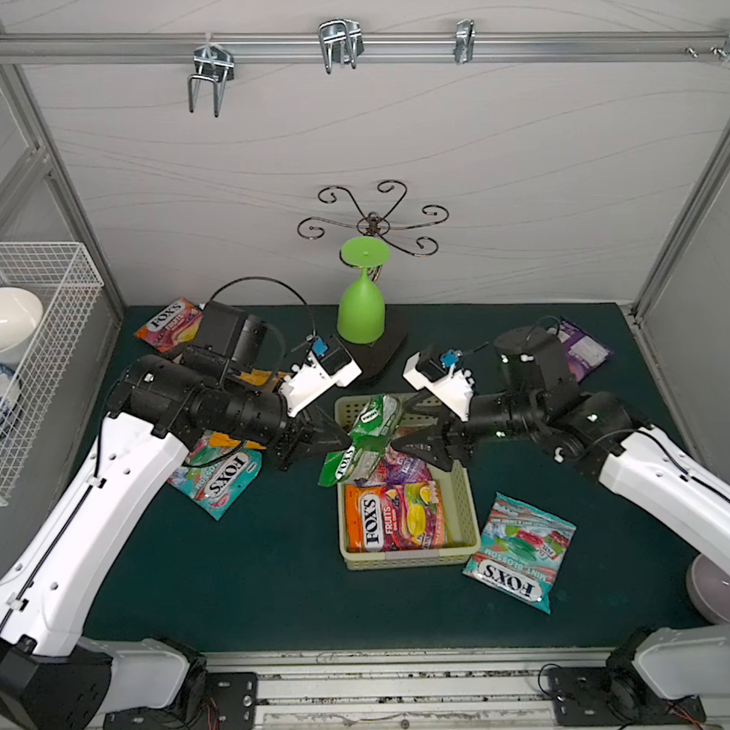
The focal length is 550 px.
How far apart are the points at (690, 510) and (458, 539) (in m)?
0.475
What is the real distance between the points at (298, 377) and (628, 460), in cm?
33.4
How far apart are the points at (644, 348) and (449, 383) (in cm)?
79.7
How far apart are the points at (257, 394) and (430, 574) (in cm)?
45.7
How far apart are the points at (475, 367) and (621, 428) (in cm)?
16.5
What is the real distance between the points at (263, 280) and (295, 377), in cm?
10.9
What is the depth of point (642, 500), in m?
0.514
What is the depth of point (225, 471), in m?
0.957
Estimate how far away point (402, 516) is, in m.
0.902
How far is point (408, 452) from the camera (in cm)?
69.2
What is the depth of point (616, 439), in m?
0.529
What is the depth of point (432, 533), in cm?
88.5
